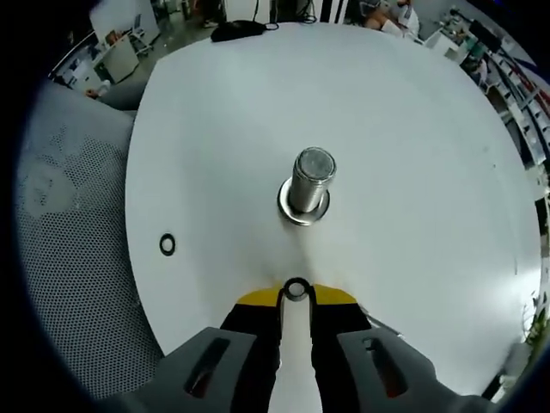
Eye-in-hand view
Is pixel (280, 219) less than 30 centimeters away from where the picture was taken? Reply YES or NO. YES
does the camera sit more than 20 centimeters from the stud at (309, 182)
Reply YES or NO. NO
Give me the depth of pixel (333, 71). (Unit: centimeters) 20.3 centimeters
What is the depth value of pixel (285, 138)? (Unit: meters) 0.163 meters
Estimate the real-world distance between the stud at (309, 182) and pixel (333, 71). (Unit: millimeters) 225 millimeters
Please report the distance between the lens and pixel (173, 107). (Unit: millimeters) 175 millimeters
